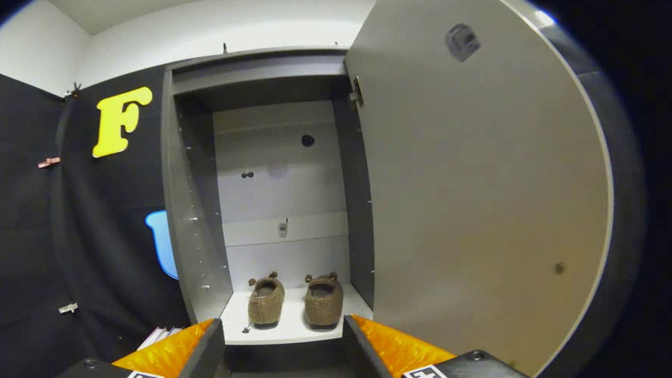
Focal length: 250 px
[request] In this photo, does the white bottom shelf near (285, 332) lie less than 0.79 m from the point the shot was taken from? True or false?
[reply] true
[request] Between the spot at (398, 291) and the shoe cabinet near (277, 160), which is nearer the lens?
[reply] spot at (398, 291)
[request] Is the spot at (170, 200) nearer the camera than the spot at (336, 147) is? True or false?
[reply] true
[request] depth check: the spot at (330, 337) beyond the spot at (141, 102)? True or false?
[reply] false
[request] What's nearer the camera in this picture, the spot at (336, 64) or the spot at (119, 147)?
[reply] spot at (336, 64)
